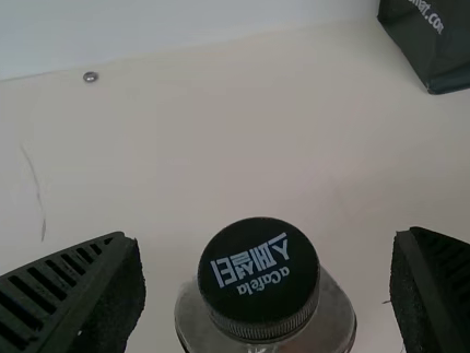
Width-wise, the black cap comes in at 3.8 cm.
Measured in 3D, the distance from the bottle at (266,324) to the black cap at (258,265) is 1.9 cm.
